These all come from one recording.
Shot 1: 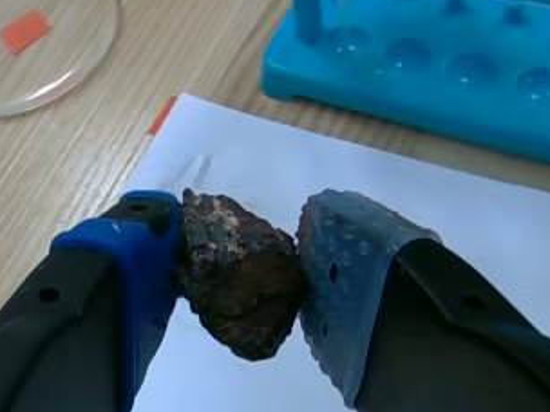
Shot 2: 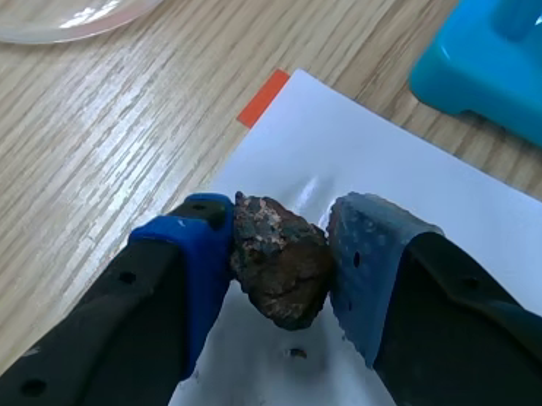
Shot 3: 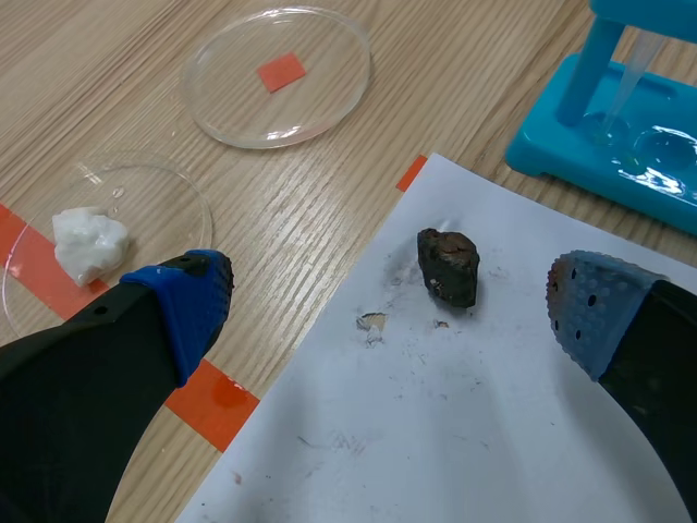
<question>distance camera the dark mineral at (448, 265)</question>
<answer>It's 134 mm away.</answer>
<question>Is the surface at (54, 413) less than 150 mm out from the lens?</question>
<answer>Yes.</answer>
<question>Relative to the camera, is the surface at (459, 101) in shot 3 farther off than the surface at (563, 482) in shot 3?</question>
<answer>Yes.</answer>
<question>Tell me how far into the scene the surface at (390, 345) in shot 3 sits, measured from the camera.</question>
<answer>Estimated at 146 mm.</answer>
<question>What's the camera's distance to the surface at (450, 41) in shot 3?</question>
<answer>It's roughly 204 mm from the lens.</answer>
